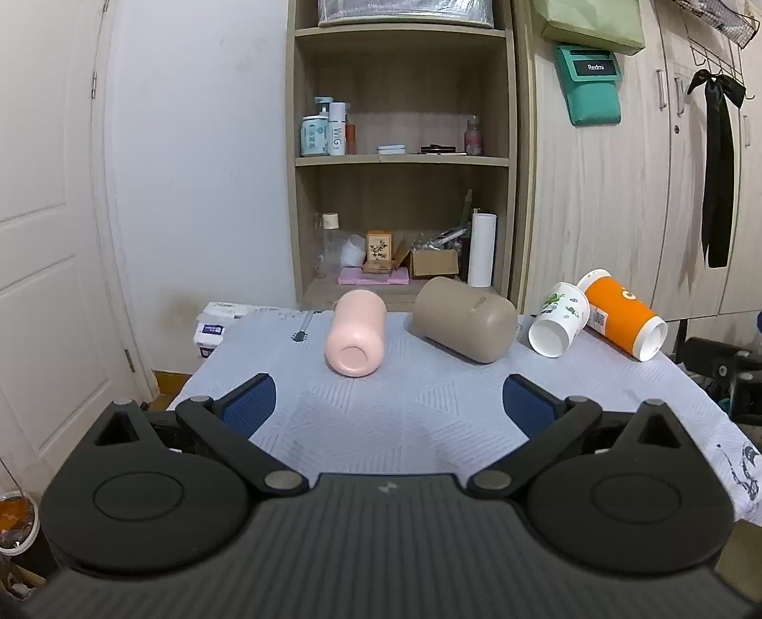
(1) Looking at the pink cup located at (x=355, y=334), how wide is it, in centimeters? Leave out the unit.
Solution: 5.5
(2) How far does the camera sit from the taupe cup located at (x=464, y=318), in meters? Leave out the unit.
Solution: 0.366
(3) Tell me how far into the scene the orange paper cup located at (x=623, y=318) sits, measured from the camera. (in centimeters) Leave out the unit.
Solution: 38.0
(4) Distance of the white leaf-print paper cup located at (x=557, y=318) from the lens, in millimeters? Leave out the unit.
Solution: 373
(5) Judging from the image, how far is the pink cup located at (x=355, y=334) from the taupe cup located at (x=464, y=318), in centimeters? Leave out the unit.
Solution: 11.5
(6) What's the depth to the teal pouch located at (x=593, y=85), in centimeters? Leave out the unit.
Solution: 53.3
